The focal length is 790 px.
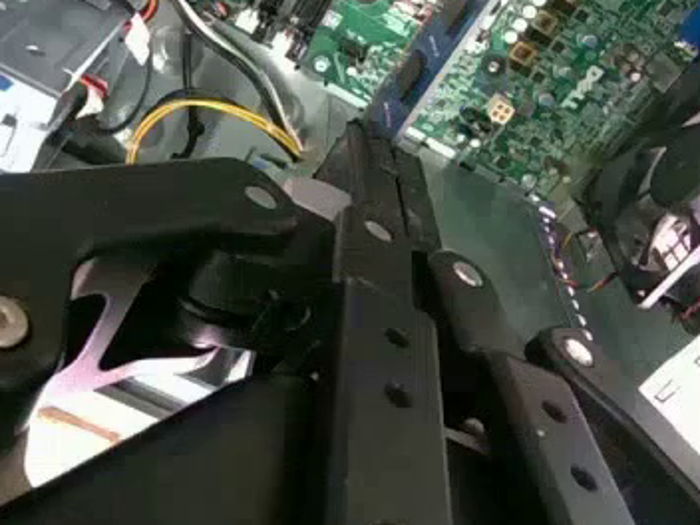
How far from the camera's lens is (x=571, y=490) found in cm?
8.3

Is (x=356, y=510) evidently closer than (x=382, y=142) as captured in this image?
Yes

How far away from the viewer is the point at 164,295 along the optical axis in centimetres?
10.8

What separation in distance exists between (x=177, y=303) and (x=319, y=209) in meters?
0.033

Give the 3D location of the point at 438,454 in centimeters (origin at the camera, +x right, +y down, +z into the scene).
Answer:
(0.9, 1.9, 7.8)

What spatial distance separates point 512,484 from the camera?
8.8 centimetres

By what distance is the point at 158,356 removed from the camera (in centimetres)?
10.5

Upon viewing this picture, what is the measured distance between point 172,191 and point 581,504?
0.204 feet

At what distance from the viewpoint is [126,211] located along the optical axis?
9.5 centimetres

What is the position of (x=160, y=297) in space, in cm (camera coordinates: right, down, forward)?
(-2.6, 0.5, 10.8)

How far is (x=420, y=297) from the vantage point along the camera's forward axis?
12.1 cm

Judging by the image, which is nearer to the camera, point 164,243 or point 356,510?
point 356,510

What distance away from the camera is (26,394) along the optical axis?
0.228 feet

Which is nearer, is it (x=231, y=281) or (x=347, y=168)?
(x=231, y=281)

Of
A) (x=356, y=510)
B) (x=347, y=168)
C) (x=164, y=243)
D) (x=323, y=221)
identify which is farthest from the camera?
(x=347, y=168)

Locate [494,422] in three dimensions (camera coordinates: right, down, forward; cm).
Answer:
(1.7, 1.9, 9.6)

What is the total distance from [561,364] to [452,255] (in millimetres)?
27

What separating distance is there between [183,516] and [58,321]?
2.3 cm

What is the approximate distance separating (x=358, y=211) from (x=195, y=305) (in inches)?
1.29

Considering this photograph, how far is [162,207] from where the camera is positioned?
0.327 ft

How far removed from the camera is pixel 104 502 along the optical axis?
0.065m

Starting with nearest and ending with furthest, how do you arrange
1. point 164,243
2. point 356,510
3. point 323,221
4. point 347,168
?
point 356,510 → point 164,243 → point 323,221 → point 347,168
